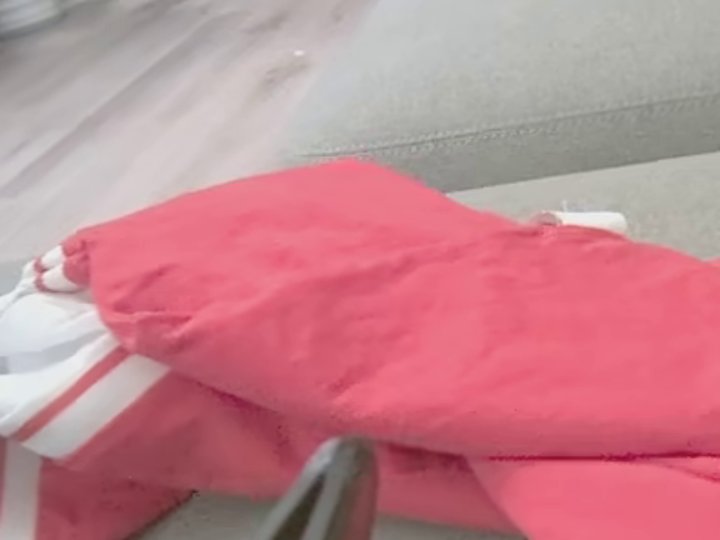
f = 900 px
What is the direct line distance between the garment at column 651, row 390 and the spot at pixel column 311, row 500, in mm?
122 mm
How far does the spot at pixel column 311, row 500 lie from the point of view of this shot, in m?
0.097 m
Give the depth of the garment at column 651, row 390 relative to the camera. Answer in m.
0.196 m
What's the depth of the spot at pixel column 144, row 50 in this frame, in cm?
276.4 cm
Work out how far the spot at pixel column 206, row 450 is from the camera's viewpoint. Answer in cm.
24.8 cm
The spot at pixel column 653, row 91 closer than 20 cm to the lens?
no
